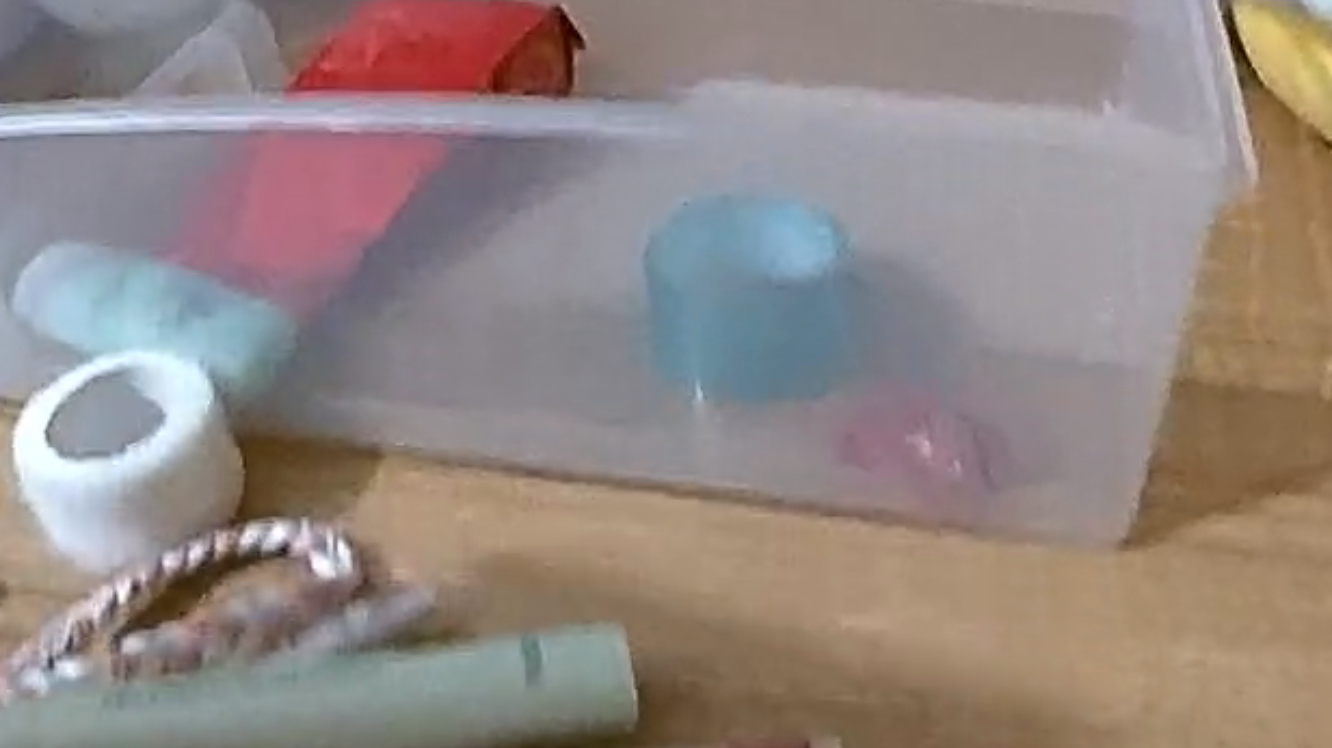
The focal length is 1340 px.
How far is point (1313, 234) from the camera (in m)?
0.267
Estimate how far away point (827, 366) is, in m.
0.200
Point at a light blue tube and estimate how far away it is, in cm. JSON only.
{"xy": [154, 318], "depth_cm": 23.6}
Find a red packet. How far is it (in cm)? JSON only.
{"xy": [379, 161], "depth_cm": 19.4}
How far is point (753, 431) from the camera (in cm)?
21.4
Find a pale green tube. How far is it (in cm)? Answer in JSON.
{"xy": [284, 718], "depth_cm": 18.0}
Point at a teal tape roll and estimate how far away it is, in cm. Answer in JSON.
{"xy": [751, 297], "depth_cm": 19.3}
